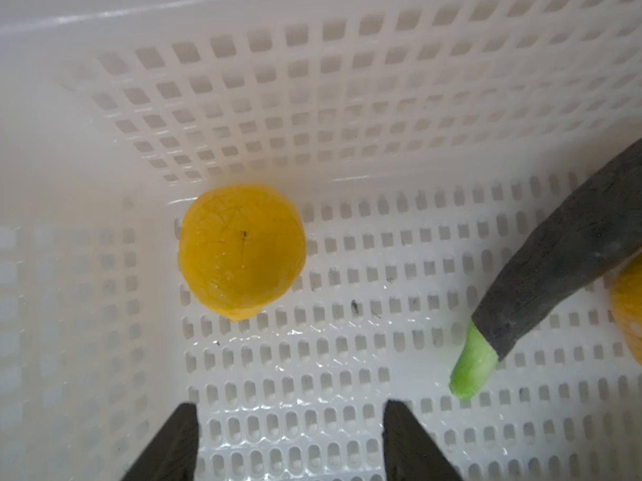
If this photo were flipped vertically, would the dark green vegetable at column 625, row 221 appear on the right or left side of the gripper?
right
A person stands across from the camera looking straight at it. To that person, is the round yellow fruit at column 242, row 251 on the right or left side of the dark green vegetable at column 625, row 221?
right
